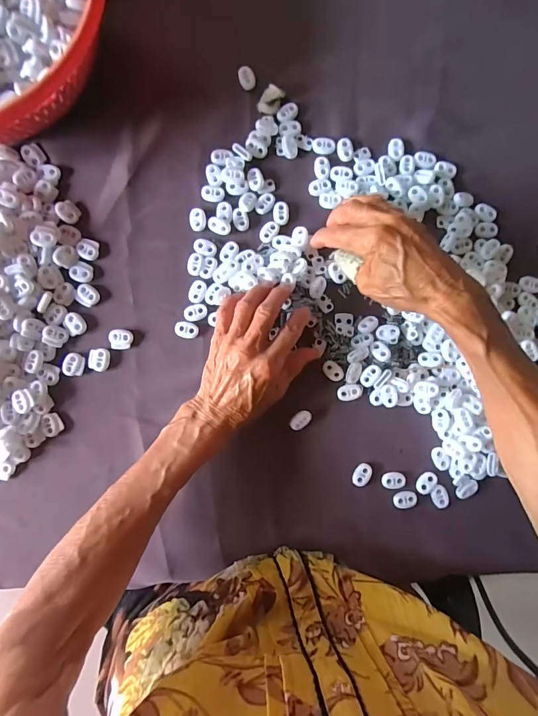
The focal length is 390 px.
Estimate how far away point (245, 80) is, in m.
0.392
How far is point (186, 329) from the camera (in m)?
0.375
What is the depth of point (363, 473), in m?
0.378
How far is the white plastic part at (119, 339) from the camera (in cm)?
37.8
